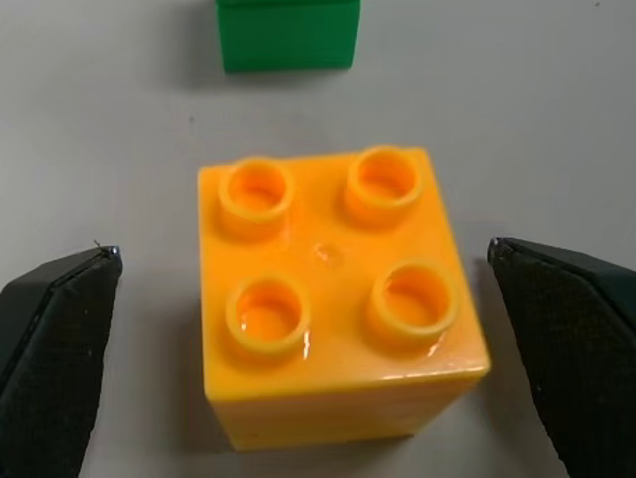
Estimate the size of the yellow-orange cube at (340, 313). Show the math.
Actual span ≈ 4.5 cm
Opposite edges: (325, 155), (353, 439)
Span in pixels = √((353 − 325)² + (439 − 155)²) = 285 px
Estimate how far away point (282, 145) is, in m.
0.12
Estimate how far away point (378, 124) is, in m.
0.13
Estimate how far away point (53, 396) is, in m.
0.07
